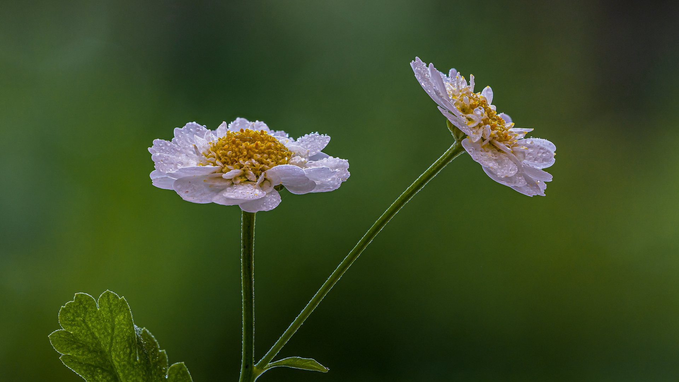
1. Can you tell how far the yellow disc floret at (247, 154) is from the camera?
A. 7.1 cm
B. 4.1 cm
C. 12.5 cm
A.
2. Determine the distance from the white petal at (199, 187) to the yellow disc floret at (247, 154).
0.7 cm
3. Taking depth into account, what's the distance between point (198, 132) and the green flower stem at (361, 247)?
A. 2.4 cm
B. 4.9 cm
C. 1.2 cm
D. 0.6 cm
A.
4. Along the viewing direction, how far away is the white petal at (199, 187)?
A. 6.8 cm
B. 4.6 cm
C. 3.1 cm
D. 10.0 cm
A.
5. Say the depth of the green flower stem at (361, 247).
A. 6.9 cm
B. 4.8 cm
A.
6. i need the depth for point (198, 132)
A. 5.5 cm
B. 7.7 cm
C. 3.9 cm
B.
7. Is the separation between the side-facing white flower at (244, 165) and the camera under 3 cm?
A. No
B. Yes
A.
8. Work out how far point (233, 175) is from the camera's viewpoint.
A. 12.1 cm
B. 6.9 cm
B.
